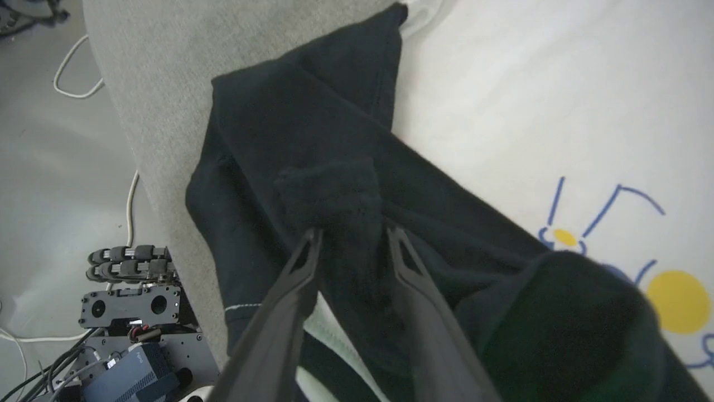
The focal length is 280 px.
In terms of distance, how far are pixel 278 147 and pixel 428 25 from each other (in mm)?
101

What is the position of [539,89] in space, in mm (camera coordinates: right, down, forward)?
(84, -51, 123)

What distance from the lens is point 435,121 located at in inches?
5.02

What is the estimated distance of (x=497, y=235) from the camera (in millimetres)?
119

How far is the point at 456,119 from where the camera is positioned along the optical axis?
0.13 meters

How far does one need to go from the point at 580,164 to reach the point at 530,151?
0.02m

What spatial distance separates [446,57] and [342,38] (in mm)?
61

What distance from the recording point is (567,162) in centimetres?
11.3

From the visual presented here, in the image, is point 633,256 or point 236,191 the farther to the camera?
point 236,191

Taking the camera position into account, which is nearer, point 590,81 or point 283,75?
point 590,81

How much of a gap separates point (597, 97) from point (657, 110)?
25 mm

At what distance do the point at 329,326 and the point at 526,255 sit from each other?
0.09 metres

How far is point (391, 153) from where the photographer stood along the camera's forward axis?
13.5cm

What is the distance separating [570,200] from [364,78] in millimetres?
112

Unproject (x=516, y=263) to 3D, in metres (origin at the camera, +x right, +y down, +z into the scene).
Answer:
(0.068, 0.026, 0.115)

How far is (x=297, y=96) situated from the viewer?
0.15 metres

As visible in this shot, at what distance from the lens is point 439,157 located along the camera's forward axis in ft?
0.41

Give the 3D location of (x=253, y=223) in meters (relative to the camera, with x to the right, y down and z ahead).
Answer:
(-0.055, 0.012, 0.149)

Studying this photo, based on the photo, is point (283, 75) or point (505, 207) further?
point (283, 75)

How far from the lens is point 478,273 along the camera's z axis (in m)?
0.12

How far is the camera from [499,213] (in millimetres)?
117
